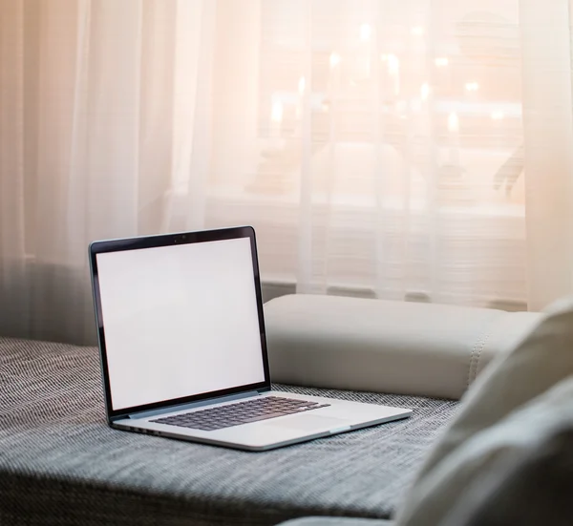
A straight line from the black screen bezel at (158, 243) to the laptop keyboard at (240, 413) would be 0.27 m long.
The depth of the sofa cushion at (387, 344) is 2.26 m.
From where the picture was taken, the laptop hinge is about 2.13 m away.
A string stretched from the laptop hinge at (194, 405) to the sofa cushion at (387, 344) would measure 0.32 m.
From the viewpoint of this photo, the black screen bezel is 2.15 m away.
distance from the laptop at (201, 347) to the blank white screen at (179, 320) is roughly 0.05 m
